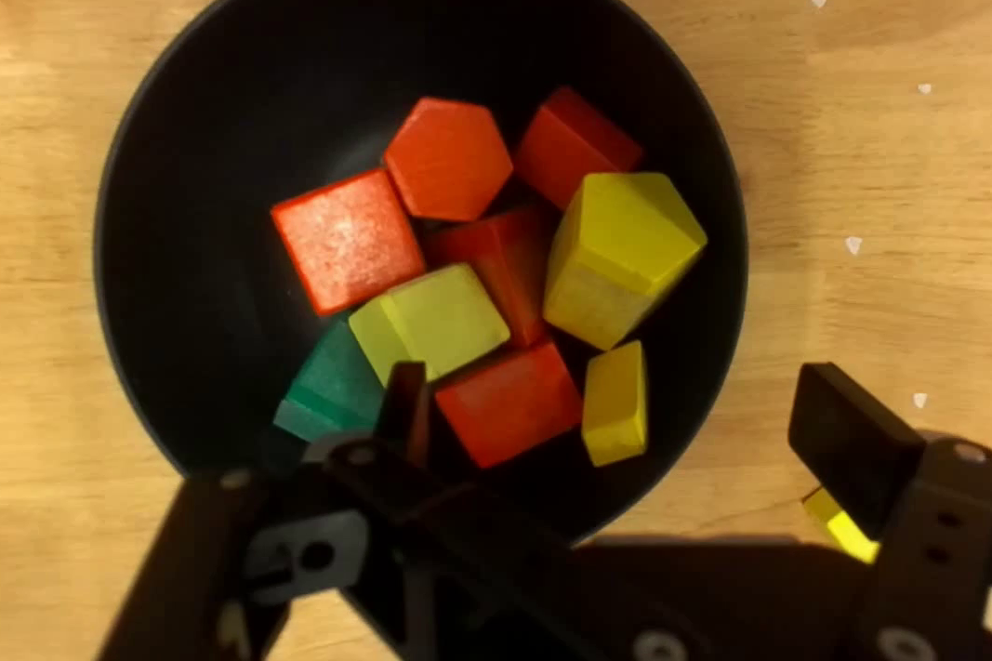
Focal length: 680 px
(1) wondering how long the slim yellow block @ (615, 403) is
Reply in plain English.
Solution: 3.4 cm or so.
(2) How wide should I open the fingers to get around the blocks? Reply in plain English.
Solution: 2.9 cm, roughly.
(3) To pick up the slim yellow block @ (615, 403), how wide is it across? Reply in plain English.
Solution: It measures about 2.0 cm.
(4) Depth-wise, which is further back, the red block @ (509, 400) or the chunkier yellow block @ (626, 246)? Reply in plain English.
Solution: The red block is further away.
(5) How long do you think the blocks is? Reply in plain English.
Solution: It's 4.1 cm long.
